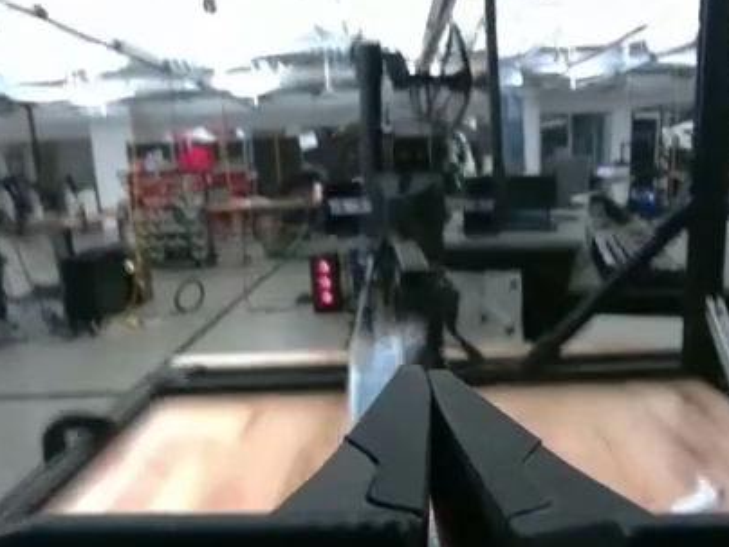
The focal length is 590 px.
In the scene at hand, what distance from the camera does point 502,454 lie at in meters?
0.071

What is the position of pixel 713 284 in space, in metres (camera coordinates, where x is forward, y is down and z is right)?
(0.715, 0.014, 0.433)

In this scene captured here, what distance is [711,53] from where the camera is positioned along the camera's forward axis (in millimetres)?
647

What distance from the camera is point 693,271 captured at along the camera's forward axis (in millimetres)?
721

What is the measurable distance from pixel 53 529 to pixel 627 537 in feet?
0.119

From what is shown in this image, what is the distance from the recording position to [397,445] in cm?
7.4

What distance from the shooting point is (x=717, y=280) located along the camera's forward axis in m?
0.713

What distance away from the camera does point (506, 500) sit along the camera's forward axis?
6.1 cm

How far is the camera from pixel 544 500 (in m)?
0.059

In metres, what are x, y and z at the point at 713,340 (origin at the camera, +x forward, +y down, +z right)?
(0.703, 0.082, 0.428)

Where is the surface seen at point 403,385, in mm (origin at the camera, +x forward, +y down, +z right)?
(96, 19, 6)

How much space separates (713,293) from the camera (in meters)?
0.716

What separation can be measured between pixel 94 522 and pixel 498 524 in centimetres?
4.3

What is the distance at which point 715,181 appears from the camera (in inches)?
27.07
